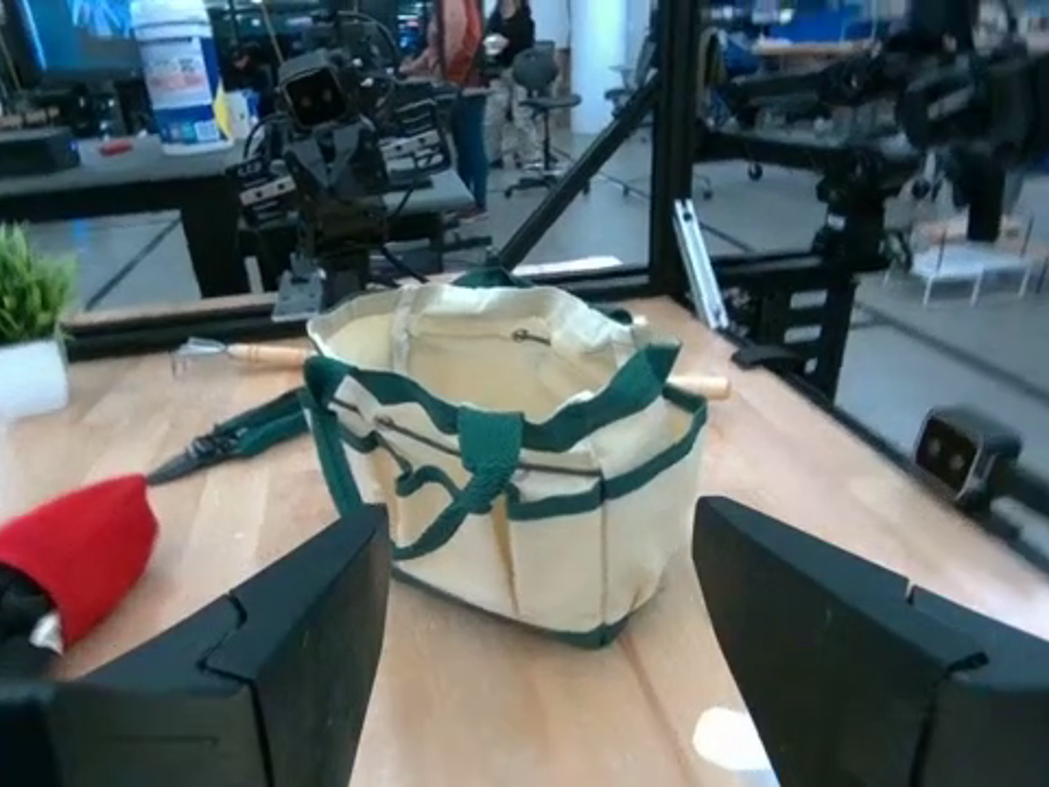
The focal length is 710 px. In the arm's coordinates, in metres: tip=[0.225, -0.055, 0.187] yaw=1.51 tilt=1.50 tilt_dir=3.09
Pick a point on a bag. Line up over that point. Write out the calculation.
Bag: pixel (536, 551)
Where the gripper would land: below the picture
Error right in the picture ≈ 0.010 m
Error up in the picture ≈ 0.157 m
Picture right, in the arm's axes = (cos(yaw), sin(yaw)) = (cos(1.51), sin(1.51)) = (0.061, 0.998)
Picture up, in the arm's axes = (-sin(yaw), cos(yaw)) = (-0.998, 0.061)
Move = error right × picture right + error up × picture up = 0.010 × (0.061, 0.998) + 0.157 × (-0.998, 0.061) = (-0.156, 0.020) m
Goal = tip + move = (0.225, -0.055) + (-0.156, 0.020) = (0.069, -0.035) m
Length of the move = √((-0.156)² + 0.020²) = 0.157 m
Lined up already (within 0.02 m)? 0.157 ≥ 0.02, so no
